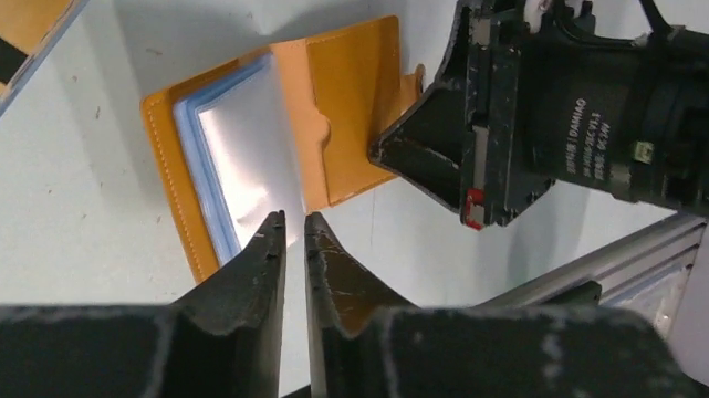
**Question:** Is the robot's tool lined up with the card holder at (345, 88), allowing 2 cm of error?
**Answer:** No.

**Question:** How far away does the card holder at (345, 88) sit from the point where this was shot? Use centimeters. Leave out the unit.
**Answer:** 26

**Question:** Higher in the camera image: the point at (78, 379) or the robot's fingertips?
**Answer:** The robot's fingertips.

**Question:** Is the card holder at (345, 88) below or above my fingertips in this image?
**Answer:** Above.

